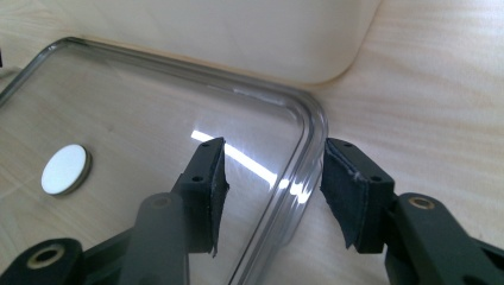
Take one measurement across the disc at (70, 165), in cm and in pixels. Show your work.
Actual span ≈ 3.6 cm
Edges: (44, 192), (86, 150)
Apparent span = √((86 − 44)² + (192 − 150)²) = 59 px
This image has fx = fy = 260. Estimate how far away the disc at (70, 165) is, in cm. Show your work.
Distance = focal length × actual span / apparent span = 260 × 3.6 / 59 = 15.9 cm
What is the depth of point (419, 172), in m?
0.12
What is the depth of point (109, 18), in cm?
18.7
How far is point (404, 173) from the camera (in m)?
0.12
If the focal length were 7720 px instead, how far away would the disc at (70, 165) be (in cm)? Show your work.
Distance = focal length × actual span / apparent span = 7720 × 3.6 / 59 = 471.1 cm
